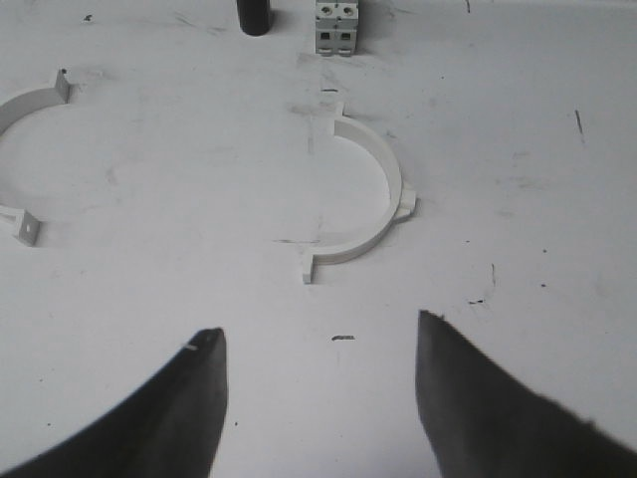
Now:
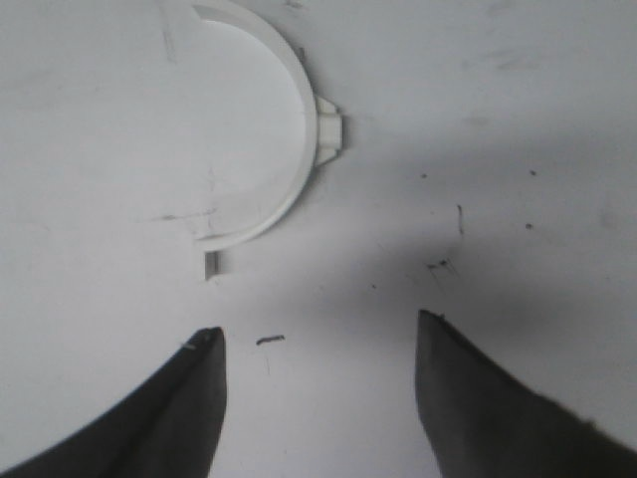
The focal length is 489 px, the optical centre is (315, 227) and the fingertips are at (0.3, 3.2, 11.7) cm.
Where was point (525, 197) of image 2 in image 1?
[540, 266]
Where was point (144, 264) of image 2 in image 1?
[261, 269]
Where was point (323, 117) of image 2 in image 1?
[405, 189]
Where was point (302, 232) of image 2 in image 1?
[378, 264]
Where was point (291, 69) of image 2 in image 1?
[385, 166]
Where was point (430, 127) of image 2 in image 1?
[473, 213]
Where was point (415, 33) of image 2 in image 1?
[466, 159]
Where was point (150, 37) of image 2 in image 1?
[299, 139]
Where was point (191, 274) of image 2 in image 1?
[293, 281]
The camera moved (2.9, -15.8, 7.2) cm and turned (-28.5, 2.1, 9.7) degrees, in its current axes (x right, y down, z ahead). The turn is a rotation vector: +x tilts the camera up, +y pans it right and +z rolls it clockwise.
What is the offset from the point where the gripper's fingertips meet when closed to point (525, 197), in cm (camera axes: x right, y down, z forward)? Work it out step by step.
Same point in image 1: (540, 266)
Lens distortion: small
Without the rotation = (540, 266) rotated by (28.5, -2.1, -9.7) degrees = (523, -30)
Disparity in y = -30 - 197 = -227 px
Pixels from centre = -30 - 227 = -257 px
Depth = (focal length × move down - pixels from centre × move ahead) / disparity = (489 × (-15.8) - (-257) × 7.2) / (-227) = (-7726.2 - (-1850.4)) / (-227) = -5875.8 / (-227) = 25.9 cm
Right of the camera = (x - centre x) × depth / focal length = (525 - 315) × 25.9 / 489 = 11.1 cm
Down from the camera = (y - centre y) × depth / focal length = (197 - 227) × 25.9 / 489 = -1.6 cm
Offset = (right, down, depth) - fingertips = (11.1, -1.6, 25.9) - (0.3, 3.2, 11.7) = (10.8, -4.8, 14.2) cm
Between the fingers? no
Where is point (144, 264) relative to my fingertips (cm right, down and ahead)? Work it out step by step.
Same point in image 1: (261, 269)
Lens distortion: small
Without the rotation = (261, 269) rotated by (28.5, -2.1, -9.7) degrees = (224, 26)
Disparity in y = 26 - 264 = -238 px
Pixels from centre = 26 - 227 = -201 px
Depth = (focal length × move down - pixels from centre × move ahead) / disparity = (489 × (-15.8) - (-201) × 7.2) / (-238) = (-7726.2 - (-1447.2)) / (-238) = -6279 / (-238) = 26.4 cm
Right of the camera = (x - centre x) × depth / focal length = (144 - 315) × 26.4 / 489 = -9.2 cm
Down from the camera = (y - centre y) × depth / focal length = (264 - 227) × 26.4 / 489 = 2.0 cm
Offset = (right, down, depth) - fingertips = (-9.2, 2.0, 26.4) - (0.3, 3.2, 11.7) = (-9.5, -1.2, 14.7) cm
Between the fingers? no
